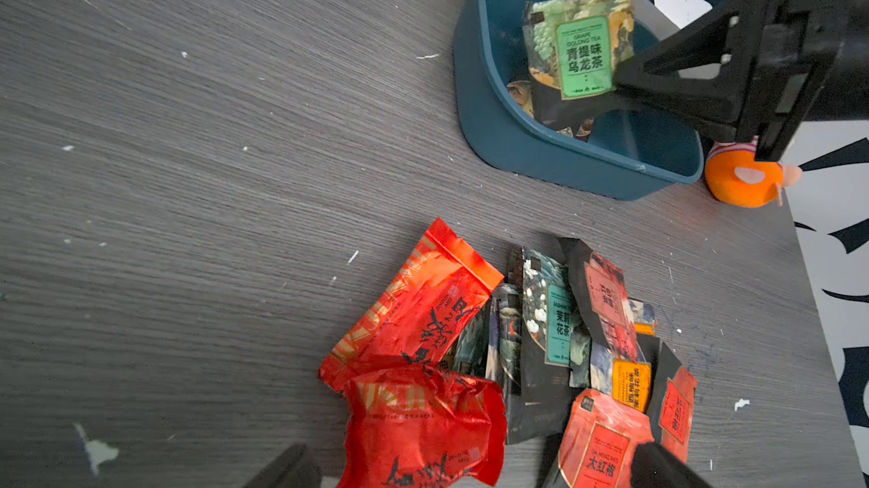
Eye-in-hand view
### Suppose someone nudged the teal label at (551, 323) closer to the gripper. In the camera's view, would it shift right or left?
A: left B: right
A

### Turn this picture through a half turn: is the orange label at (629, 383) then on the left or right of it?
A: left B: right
A

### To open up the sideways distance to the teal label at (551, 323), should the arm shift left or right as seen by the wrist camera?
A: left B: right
A

